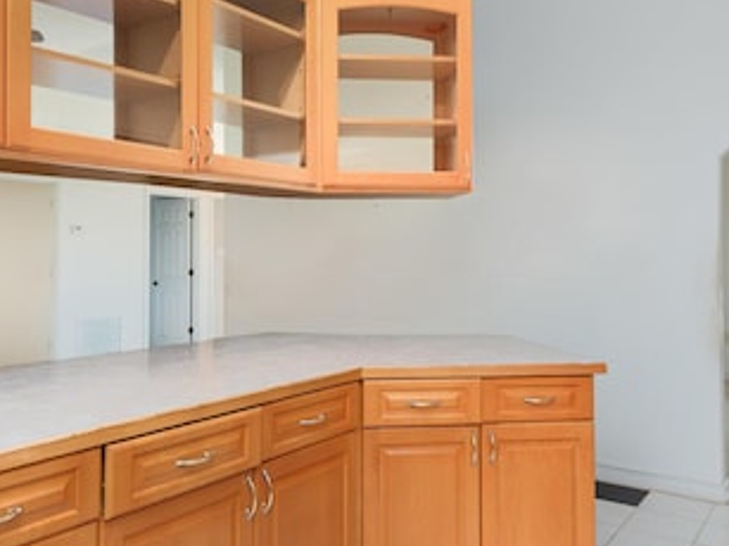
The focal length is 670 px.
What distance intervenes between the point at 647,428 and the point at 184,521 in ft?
8.64

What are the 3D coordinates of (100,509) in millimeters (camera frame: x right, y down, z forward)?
(-523, 465, 1311)

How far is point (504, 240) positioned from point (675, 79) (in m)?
1.16

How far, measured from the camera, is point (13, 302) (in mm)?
6338

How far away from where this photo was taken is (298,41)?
2.39 metres

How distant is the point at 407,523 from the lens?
207 centimetres

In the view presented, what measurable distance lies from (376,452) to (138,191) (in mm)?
4916

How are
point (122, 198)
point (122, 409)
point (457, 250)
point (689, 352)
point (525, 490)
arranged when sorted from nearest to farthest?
point (122, 409), point (525, 490), point (689, 352), point (457, 250), point (122, 198)

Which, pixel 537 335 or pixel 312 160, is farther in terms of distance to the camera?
pixel 537 335

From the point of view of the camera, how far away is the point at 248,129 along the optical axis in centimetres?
227

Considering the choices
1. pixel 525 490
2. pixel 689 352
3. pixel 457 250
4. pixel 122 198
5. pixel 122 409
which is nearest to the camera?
pixel 122 409

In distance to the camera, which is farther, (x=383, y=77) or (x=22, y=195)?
(x=22, y=195)

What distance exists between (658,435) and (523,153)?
1601 millimetres

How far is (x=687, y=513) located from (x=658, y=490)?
0.86 feet

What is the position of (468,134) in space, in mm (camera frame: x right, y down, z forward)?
(393, -535, 2566)

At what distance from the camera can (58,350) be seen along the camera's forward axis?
592 cm

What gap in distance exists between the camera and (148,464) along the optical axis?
140 centimetres

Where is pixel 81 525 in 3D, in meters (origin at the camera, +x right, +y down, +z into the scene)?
(-0.55, 0.49, 1.28)

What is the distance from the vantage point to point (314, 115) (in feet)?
7.85

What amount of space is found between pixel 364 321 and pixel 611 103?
6.29ft

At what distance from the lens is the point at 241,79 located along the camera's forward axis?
91.1 inches

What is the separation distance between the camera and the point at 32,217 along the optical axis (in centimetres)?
612
